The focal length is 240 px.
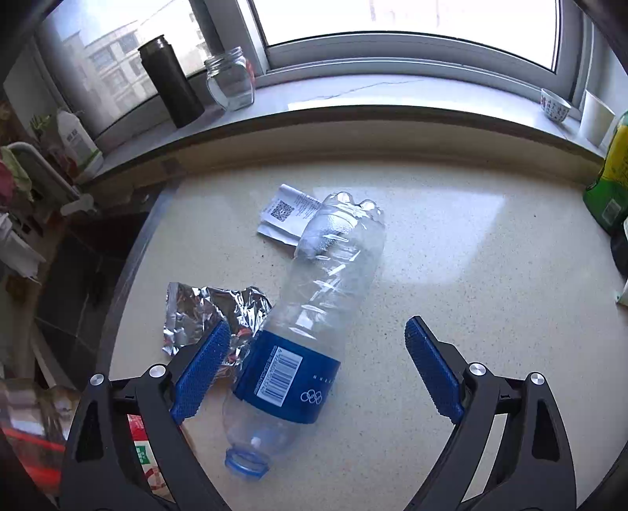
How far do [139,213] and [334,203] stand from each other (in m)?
0.36

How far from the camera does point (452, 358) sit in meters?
0.07

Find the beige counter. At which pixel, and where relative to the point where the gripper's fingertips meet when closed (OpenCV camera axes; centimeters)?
(471, 275), offset (14.1, -2.0, 5.7)

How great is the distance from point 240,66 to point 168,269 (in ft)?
0.98

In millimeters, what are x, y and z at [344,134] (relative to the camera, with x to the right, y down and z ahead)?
(35, -155, 274)

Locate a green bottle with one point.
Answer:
(612, 181)

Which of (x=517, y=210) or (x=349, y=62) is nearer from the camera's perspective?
(x=517, y=210)

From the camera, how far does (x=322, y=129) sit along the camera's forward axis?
0.894 ft

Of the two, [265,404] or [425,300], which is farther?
[425,300]

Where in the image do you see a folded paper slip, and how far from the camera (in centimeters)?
[289, 216], 24.6 centimeters

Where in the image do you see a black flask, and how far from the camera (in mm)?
(171,83), 269 mm

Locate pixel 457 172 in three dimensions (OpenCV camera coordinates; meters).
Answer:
(0.173, -0.104, 0.246)

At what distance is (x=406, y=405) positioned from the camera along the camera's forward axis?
149mm

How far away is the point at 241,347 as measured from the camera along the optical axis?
0.17m

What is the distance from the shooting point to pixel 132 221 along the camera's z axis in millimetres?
337

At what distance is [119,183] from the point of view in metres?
0.40

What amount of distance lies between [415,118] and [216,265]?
0.934ft

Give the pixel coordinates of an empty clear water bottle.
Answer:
(310, 315)

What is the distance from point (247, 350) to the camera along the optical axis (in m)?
0.17

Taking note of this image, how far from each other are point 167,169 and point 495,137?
52.2 cm

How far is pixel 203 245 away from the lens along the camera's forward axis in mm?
265

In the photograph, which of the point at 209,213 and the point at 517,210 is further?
the point at 209,213
